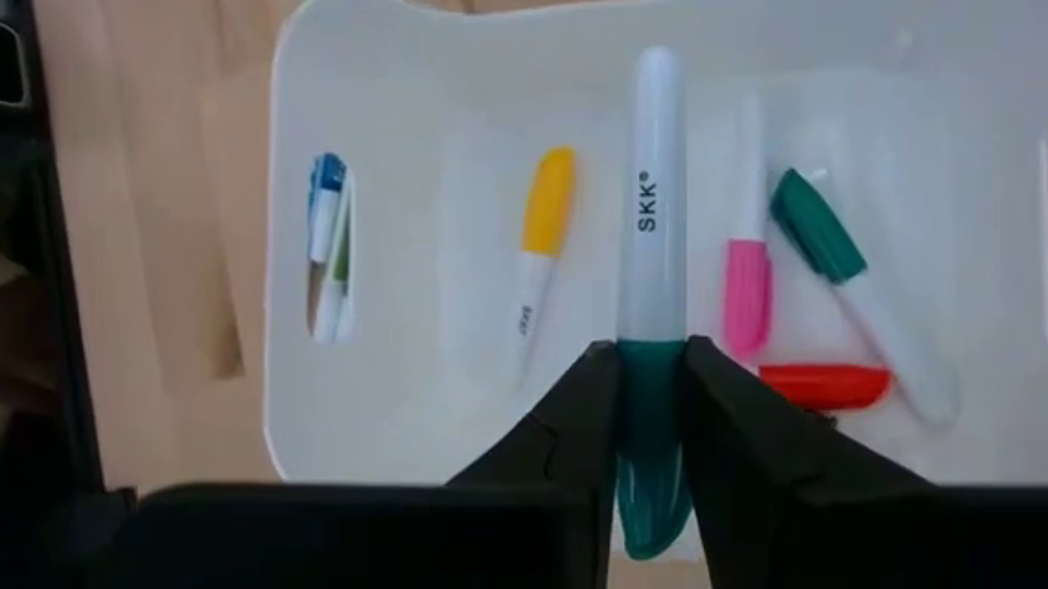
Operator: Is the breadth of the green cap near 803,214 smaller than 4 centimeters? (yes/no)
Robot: yes
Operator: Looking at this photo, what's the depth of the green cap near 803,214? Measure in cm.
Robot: I'd say 19.0 centimeters.
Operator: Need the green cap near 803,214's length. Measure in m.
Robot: It's about 0.036 meters long.
